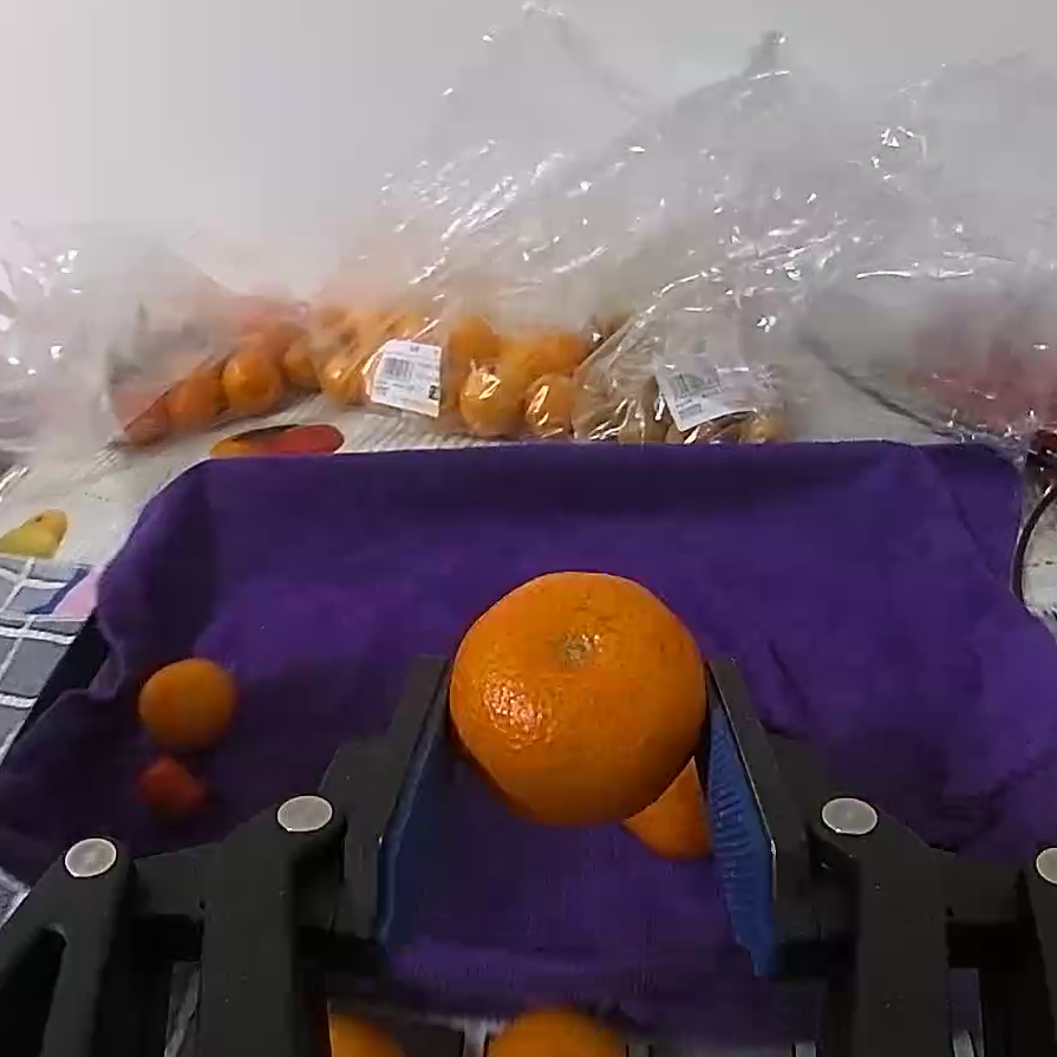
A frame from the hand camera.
**Question:** How far from the camera would you say the purple cloth at (848, 571) is?
**Answer:** ~10.4in

**Question:** Tell me if the orange at (579, 682) would slide into a 1.9in opening without touching the sides. Answer yes or no.
**Answer:** yes

**Question:** How far is the red fruit at (173, 794) from where the picture was taken?
**Answer:** ~7.4in

**Question:** Measure the straight-line distance from the orange at (579, 682) to the red fruit at (173, 794).
**Answer:** ~6.7in

